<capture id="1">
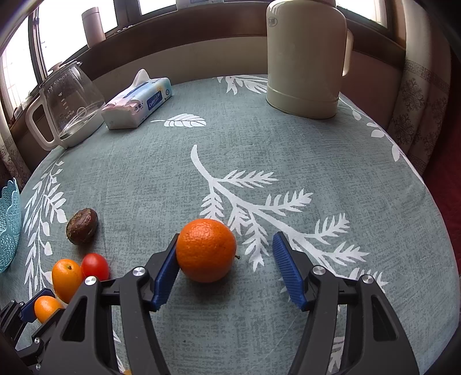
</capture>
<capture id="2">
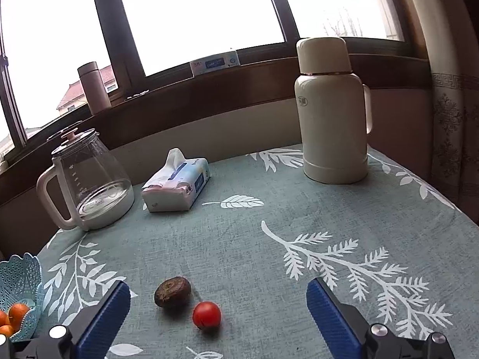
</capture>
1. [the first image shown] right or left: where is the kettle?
right
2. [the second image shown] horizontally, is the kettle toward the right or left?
left
